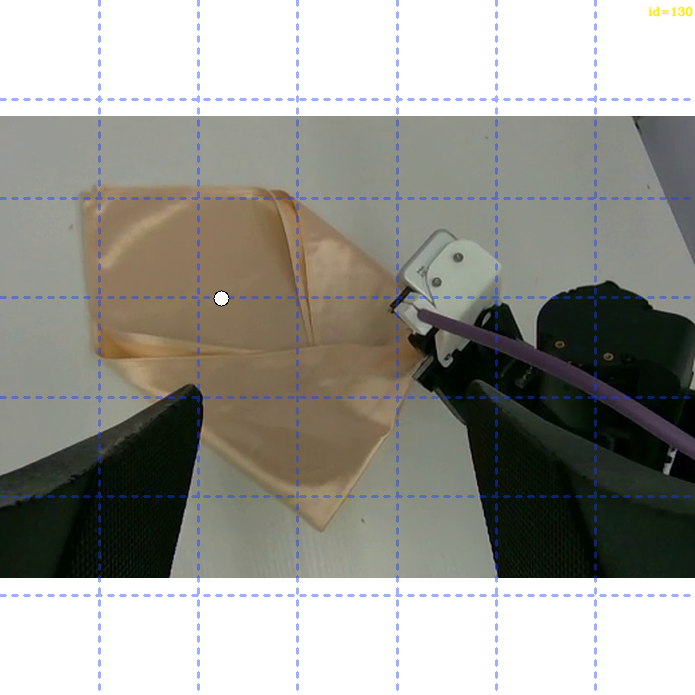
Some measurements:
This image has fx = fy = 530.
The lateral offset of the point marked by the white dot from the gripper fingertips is 10.0 cm to the left.
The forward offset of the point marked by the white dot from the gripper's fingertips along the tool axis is 23.9 cm.
